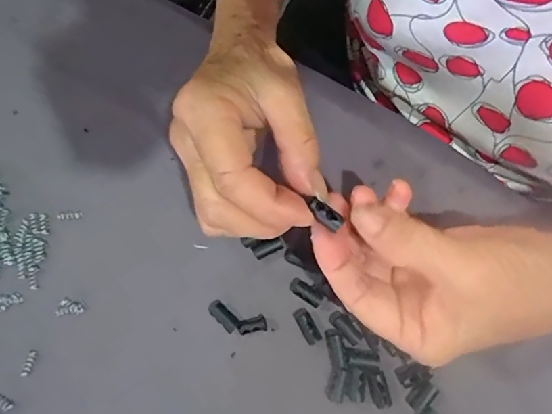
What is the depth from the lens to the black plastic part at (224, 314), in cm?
27.7
